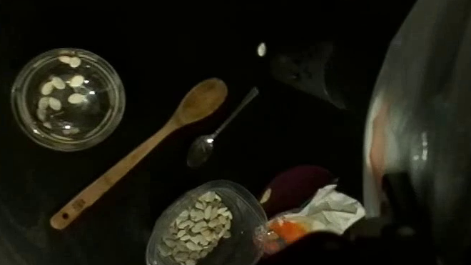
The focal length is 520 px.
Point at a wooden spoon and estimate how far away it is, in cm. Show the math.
Position in the image: (203, 99)
Edge pixels: (49, 219), (224, 83)
Apparent size = sqrt((224 - 49)**2 + (219 - 83)**2) = 222 px
Actual size ~ 30.8 cm
Distance = focal length * actual size / apparent size = 520 * 30.8 / 222 = 72.1 cm
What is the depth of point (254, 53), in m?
0.822
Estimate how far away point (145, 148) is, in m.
0.750
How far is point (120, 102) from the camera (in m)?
0.692
